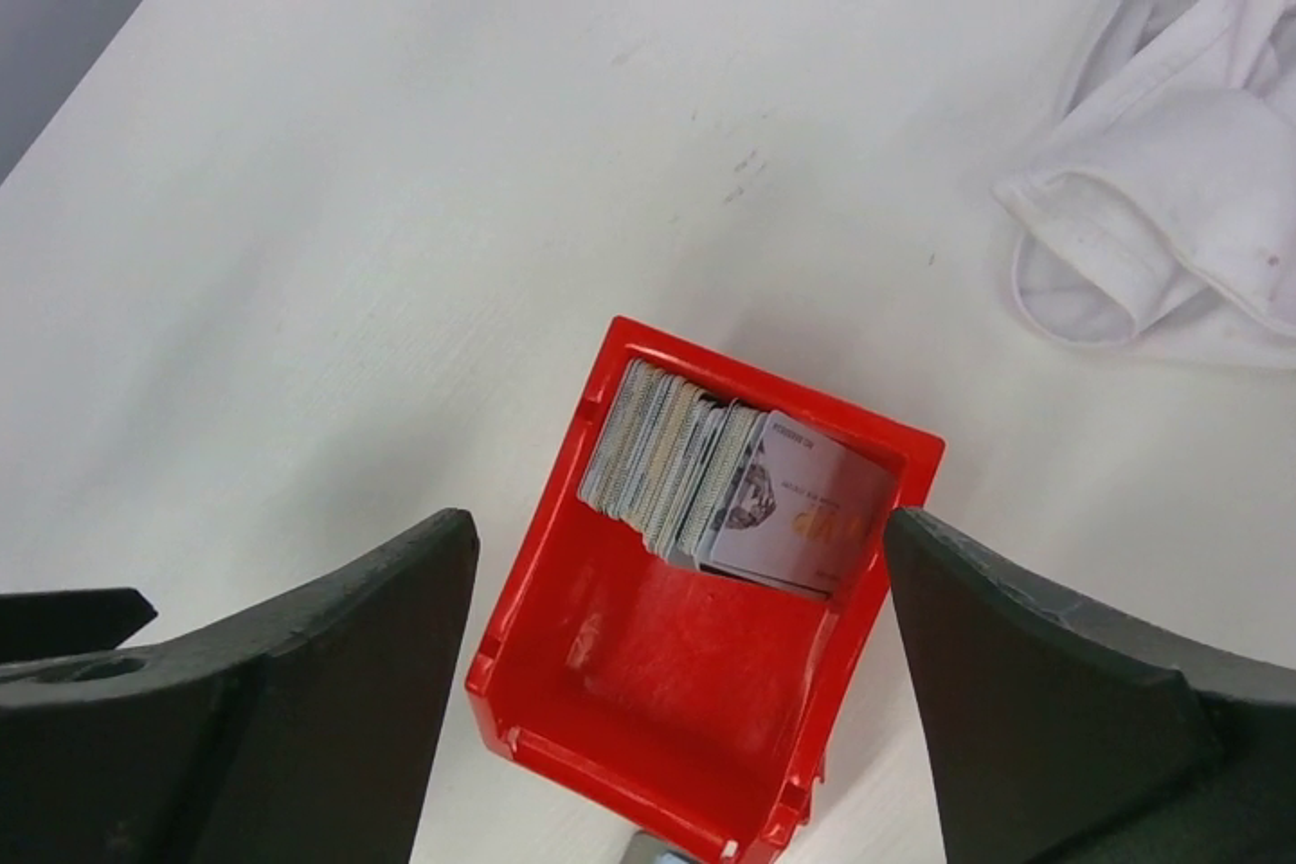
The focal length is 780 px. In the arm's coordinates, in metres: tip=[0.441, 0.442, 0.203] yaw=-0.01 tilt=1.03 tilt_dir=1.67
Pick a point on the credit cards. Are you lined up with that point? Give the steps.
Credit cards: at (729, 477)
Going straight down, the gripper lands at: (741, 528)
Gap right in the picture ≈ -0.003 m
Gap up in the picture ≈ 0.016 m
Picture right, in the arm's axes = (cos(yaw), sin(yaw)) = (cos(-0.01), sin(-0.01)) = (1.000, -0.010)
Picture up, in the arm's axes = (-sin(yaw), cos(yaw)) = (0.010, 1.000)
Move = gap right × picture right + gap up × picture up = -0.003 × (1.000, -0.010) + 0.016 × (0.010, 1.000) = (-0.003, 0.016) m
Goal = tip + move = (0.441, 0.442) + (-0.003, 0.016) = (0.438, 0.458) m
Distance to move = √((-0.003)² + 0.016²) = 0.016 m
Lined up (within 0.02 m)? 0.016 < 0.02, so yes
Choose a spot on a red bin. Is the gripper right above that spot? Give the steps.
Red bin: at (692, 675)
Going straight down, the gripper lands at: (741, 528)
Gap right in the picture ≈ -0.029 m
Gap up in the picture ≈ -0.062 m
Picture right, in the arm's axes = (cos(yaw), sin(yaw)) = (cos(-0.01), sin(-0.01)) = (1.000, -0.010)
Picture up, in the arm's axes = (-sin(yaw), cos(yaw)) = (0.010, 1.000)
Move = gap right × picture right + gap up × picture up = -0.029 × (1.000, -0.010) + (-0.062) × (0.010, 1.000) = (-0.030, -0.062) m
Goal = tip + move = (0.441, 0.442) + (-0.030, -0.062) = (0.411, 0.380) m
Distance to move = √((-0.030)² + (-0.062)²) = 0.069 m
Lined up (within 0.02 m)? 0.069 ≥ 0.02, so no
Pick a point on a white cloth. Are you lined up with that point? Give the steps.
White cloth: at (1241, 198)
Going straight down, the gripper lands at: (741, 528)
Gap right in the picture ≈ 0.156 m
Gap up in the picture ≈ 0.099 m
Picture right, in the arm's axes = (cos(yaw), sin(yaw)) = (cos(-0.01), sin(-0.01)) = (1.000, -0.010)
Picture up, in the arm's axes = (-sin(yaw), cos(yaw)) = (0.010, 1.000)
Move = gap right × picture right + gap up × picture up = 0.156 × (1.000, -0.010) + 0.099 × (0.010, 1.000) = (0.157, 0.097) m
Goal = tip + move = (0.441, 0.442) + (0.157, 0.097) = (0.598, 0.539) m
Distance to move = √(0.157² + 0.097²) = 0.185 m
Lined up (within 0.02 m)? 0.185 ≥ 0.02, so no
